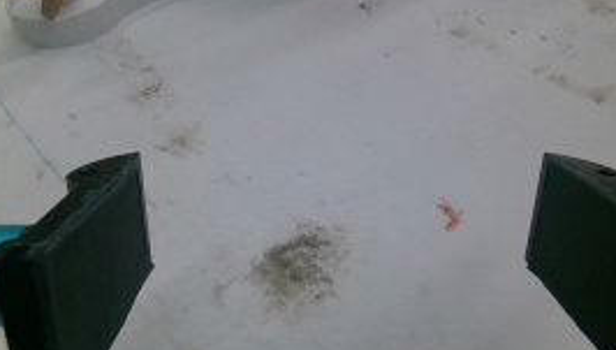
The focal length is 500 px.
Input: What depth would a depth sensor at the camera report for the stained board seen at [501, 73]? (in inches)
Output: The stained board seen at [501, 73] sits 8.8 inches from the camera.
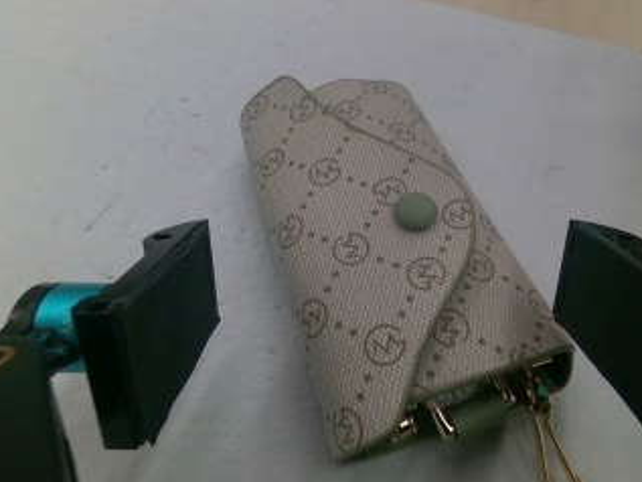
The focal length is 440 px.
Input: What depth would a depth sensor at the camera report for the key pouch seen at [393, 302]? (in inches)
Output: The key pouch seen at [393, 302] sits 3.6 inches from the camera.
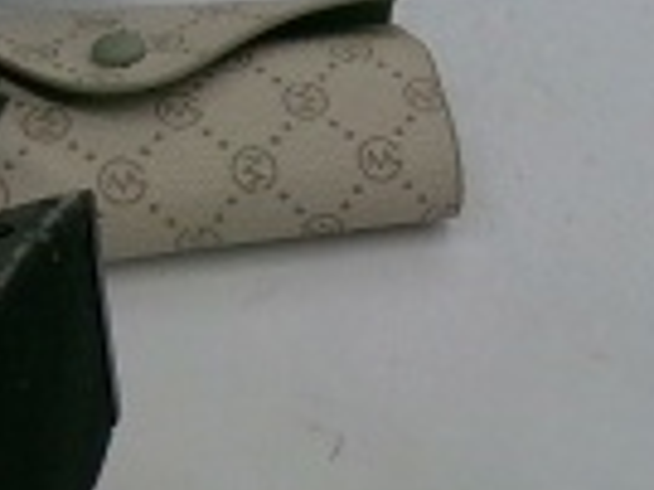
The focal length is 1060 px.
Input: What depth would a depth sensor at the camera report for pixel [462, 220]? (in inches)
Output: Pixel [462, 220] sits 8.6 inches from the camera.
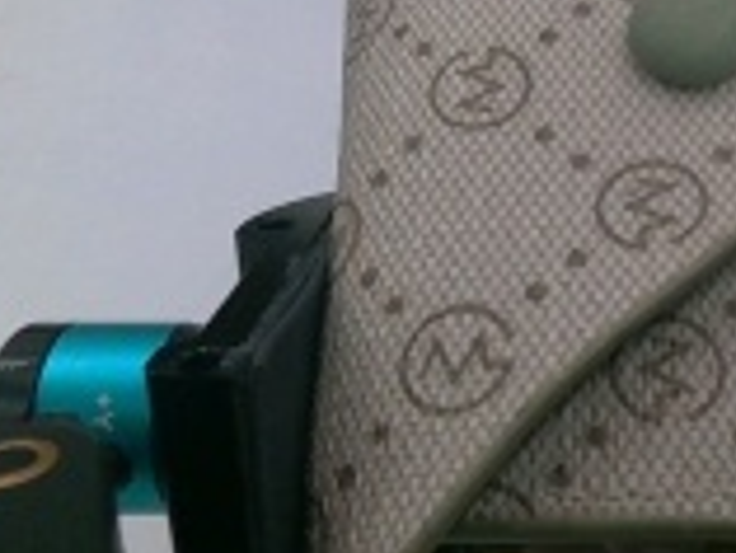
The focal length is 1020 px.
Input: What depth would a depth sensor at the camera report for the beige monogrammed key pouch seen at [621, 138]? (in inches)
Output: The beige monogrammed key pouch seen at [621, 138] sits 3.3 inches from the camera.
